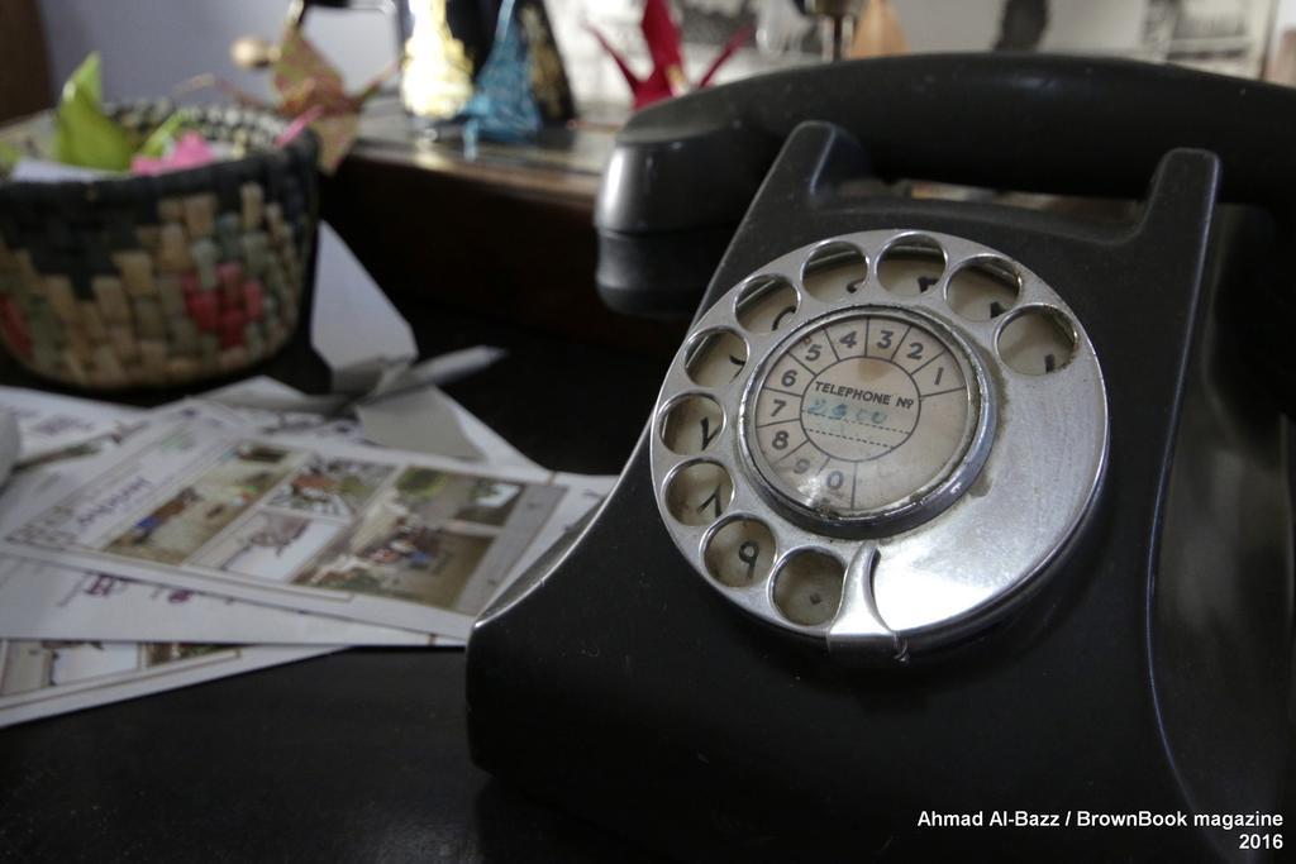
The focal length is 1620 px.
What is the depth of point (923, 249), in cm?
28.2
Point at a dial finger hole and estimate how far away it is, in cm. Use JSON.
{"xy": [1037, 340], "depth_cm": 26.7}
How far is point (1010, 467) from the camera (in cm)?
25.2
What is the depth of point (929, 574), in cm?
24.6
